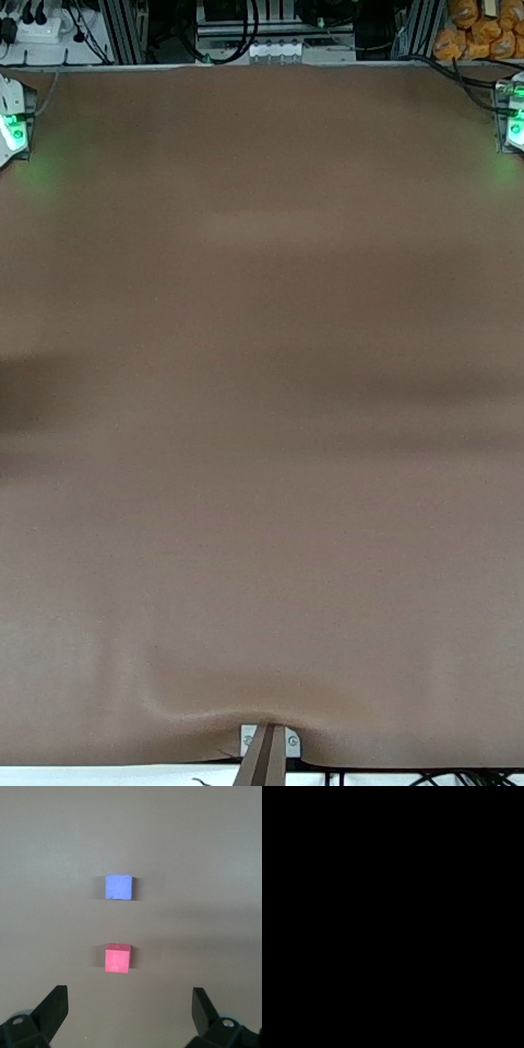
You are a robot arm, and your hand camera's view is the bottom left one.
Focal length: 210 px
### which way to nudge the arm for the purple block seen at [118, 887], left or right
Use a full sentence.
Compared with the jaws, the purple block seen at [118, 887] is off to the left.

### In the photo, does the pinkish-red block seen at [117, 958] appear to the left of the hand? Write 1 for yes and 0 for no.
1

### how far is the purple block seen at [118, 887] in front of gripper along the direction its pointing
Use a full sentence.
Moving straight along its axis, the tool tip reaches the level of the purple block seen at [118, 887] after 358 mm.

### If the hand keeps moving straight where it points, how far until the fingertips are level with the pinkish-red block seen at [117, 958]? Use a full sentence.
For the fingertips to be even with the pinkish-red block seen at [117, 958], the arm must advance 369 mm.

